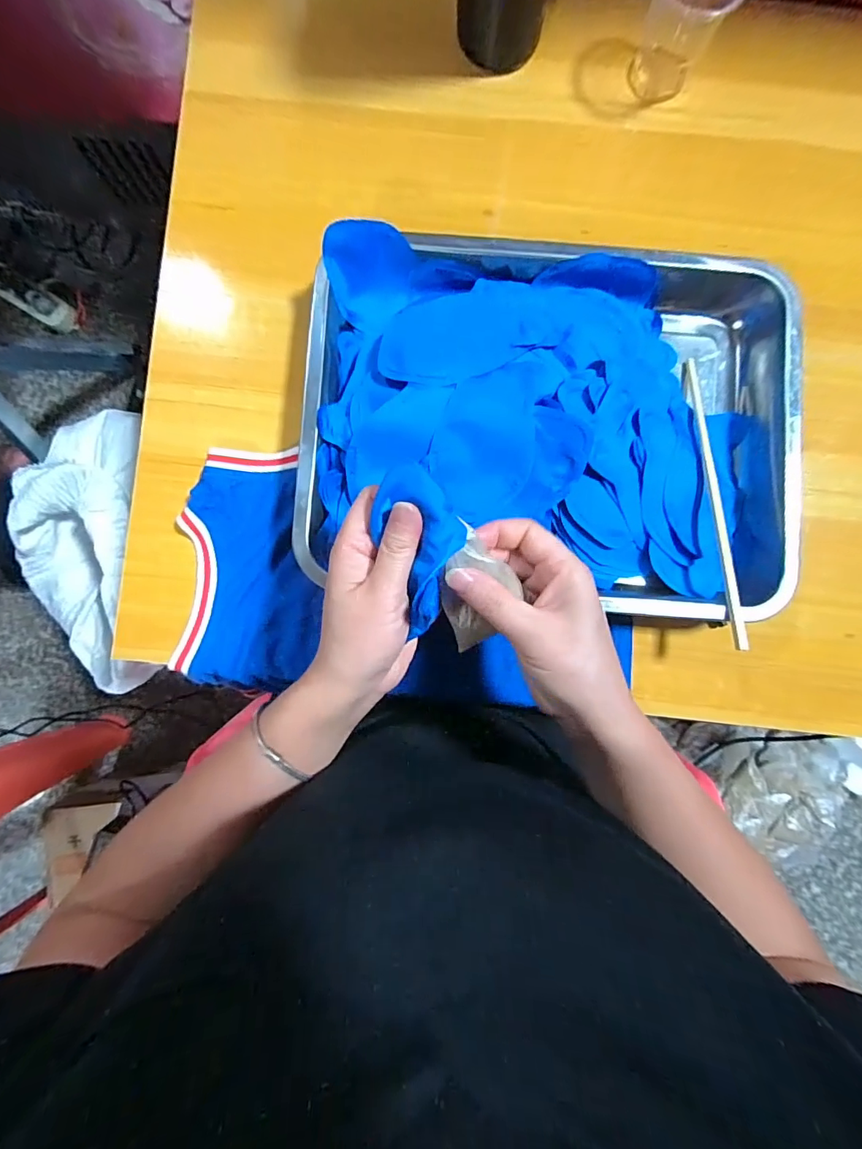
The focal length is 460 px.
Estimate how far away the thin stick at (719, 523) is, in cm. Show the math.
Endpoints: (686, 360), (743, 652)
Physical size ≈ 21.6 cm
Size in pixels = √((743 - 686)² + (652 - 360)²) = 298 px
Distance = focal length · physical size / size in pixels = 460 · 21.6 / 298 = 33.3 cm
